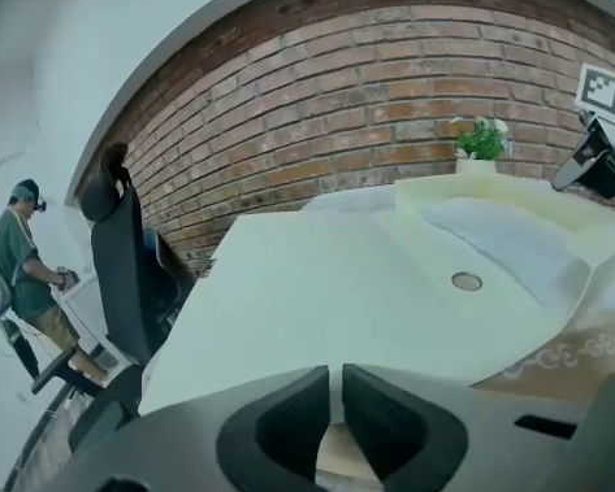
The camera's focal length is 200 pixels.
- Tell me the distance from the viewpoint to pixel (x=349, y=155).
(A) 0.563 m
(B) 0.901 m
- (A)
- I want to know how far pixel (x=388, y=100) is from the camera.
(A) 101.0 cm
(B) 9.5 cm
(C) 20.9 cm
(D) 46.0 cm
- (D)
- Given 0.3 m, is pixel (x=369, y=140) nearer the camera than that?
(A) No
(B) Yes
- (A)
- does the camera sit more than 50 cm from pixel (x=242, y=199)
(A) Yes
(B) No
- (A)
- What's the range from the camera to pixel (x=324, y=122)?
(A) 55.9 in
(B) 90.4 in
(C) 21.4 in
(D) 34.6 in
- (C)
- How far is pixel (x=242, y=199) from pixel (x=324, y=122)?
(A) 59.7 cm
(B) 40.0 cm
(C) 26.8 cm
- (B)
